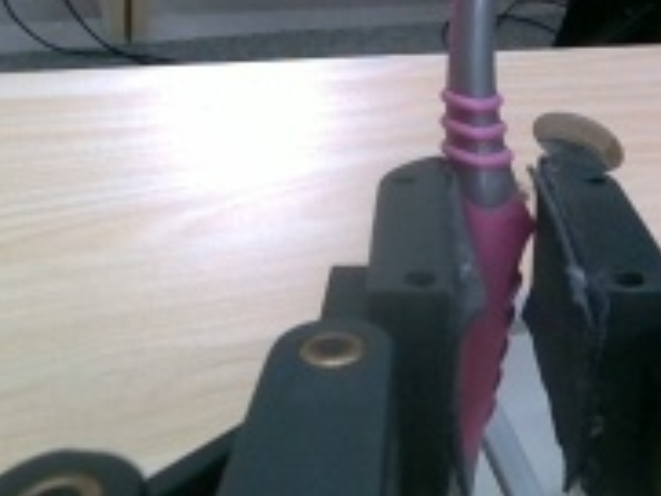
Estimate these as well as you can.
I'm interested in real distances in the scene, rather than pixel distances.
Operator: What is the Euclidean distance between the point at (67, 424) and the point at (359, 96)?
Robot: Around 21.4 centimeters
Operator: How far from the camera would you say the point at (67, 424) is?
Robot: Around 25.1 centimeters
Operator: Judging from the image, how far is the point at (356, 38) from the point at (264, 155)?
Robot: Around 142.4 centimeters
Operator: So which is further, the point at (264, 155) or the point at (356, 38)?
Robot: The point at (356, 38)
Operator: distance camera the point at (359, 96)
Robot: Around 39.5 centimeters
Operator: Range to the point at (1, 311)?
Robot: Around 27.6 centimeters
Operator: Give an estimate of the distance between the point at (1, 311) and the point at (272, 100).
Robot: Around 16.1 centimeters
